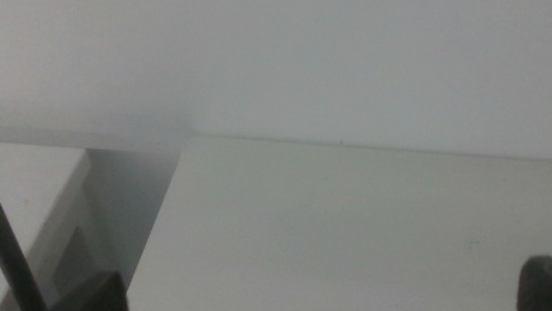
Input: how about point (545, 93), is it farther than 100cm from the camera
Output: no
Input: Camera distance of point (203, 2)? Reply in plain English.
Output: I'd say 58.6cm.
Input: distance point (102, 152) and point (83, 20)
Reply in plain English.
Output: About 16.4cm.
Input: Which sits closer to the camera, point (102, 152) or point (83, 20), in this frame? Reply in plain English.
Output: That's point (83, 20).
